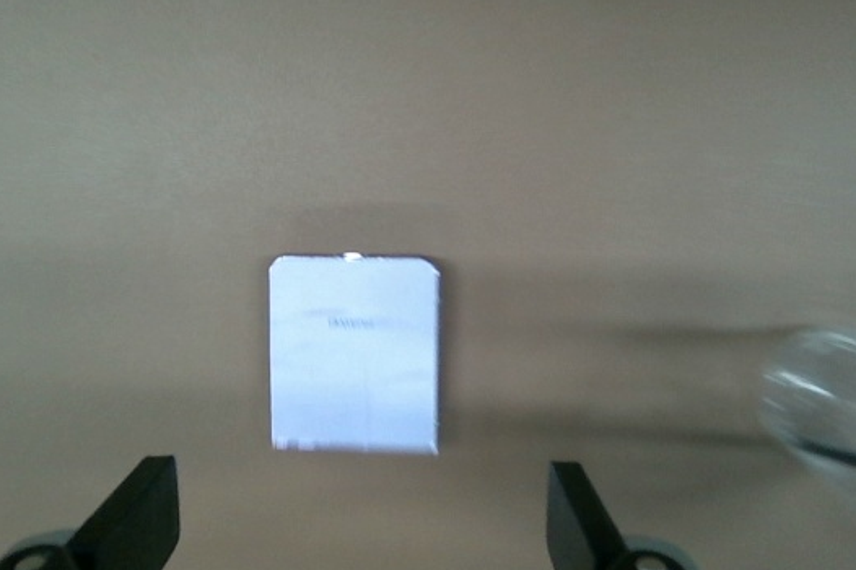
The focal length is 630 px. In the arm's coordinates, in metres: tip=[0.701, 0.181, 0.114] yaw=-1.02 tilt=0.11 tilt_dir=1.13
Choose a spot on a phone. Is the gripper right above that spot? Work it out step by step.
Phone: pixel (355, 355)
Where the gripper would land: (399, 379)
Error right in the image ~ -0.019 m
Error up in the image ~ 0.011 m
Image right, in the arm's axes = (cos(yaw), sin(yaw)) = (cos(-1.02), sin(-1.02)) = (0.523, -0.852)
Image up, in the arm's axes = (-sin(yaw), cos(yaw)) = (0.852, 0.523)
Move = error right * image right + error up * image up = -0.019 * (0.523, -0.852) + 0.011 * (0.852, 0.523) = (-0.001, 0.022) m
New position = tip + move = (0.701, 0.181) + (-0.001, 0.022) = (0.700, 0.203) m
Distance to move = sqrt((-0.001)**2 + 0.022**2) = 0.022 m
Lined up (within 0.02 m)? 0.022 >= 0.02, so no
